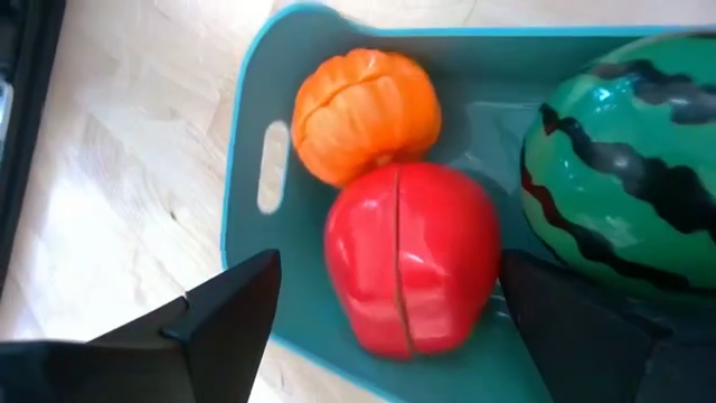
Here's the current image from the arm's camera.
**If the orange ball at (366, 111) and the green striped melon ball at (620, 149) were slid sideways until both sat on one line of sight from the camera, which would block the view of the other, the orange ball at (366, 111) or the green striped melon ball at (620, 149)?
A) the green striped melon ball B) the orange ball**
A) the green striped melon ball

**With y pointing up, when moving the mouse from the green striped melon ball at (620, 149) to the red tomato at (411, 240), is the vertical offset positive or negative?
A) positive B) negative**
B) negative

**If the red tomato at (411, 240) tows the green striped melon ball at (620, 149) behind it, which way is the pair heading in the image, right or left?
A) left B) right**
A) left

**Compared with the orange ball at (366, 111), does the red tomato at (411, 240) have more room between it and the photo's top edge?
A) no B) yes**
B) yes

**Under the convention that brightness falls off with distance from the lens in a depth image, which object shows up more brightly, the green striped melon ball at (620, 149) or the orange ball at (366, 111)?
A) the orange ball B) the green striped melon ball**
B) the green striped melon ball

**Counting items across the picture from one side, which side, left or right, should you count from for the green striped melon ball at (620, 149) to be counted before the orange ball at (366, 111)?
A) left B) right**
B) right

